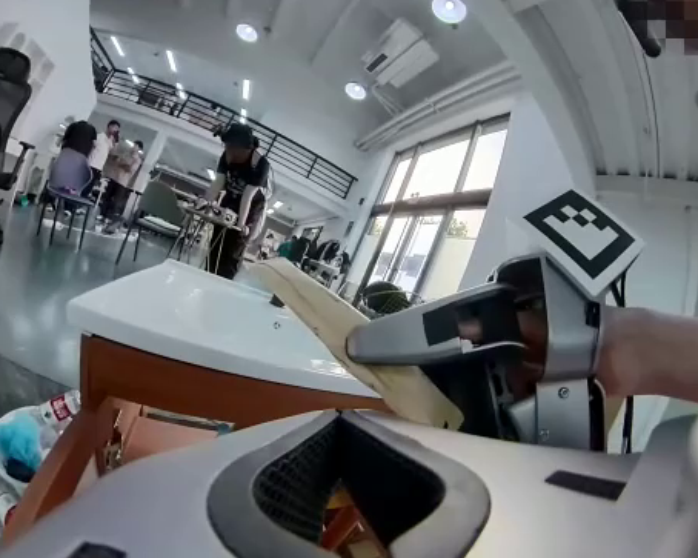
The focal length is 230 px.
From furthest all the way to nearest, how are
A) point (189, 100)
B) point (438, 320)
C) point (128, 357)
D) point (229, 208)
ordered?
point (189, 100)
point (229, 208)
point (128, 357)
point (438, 320)

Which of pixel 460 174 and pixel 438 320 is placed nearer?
pixel 438 320

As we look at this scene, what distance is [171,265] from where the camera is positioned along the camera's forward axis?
1.586 feet

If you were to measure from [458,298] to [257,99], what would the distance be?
764.6 cm

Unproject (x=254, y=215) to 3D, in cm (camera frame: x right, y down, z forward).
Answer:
(-75.1, -51.5, 176.8)

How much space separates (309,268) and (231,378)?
520.5cm

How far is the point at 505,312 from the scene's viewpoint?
113 mm

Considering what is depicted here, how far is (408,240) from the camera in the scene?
447.2 centimetres

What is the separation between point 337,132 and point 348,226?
9.548 feet

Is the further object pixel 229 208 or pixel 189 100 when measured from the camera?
pixel 189 100

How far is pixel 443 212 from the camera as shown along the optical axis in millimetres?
3896

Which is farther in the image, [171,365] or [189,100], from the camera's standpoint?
[189,100]

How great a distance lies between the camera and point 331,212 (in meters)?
6.67

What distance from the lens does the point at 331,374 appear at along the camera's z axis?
11.53 inches

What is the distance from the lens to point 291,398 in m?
0.27

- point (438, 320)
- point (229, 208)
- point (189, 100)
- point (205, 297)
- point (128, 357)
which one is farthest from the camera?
point (189, 100)

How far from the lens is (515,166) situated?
260.4cm

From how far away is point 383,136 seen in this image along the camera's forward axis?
5.77m

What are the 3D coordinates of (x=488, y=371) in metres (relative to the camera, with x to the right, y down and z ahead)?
(0.084, 0.054, 0.123)

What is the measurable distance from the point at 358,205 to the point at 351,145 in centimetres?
213.9

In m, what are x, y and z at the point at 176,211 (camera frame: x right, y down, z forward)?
(-1.345, -0.556, 1.547)

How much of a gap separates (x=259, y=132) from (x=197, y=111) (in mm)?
1727

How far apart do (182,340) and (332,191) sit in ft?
22.73
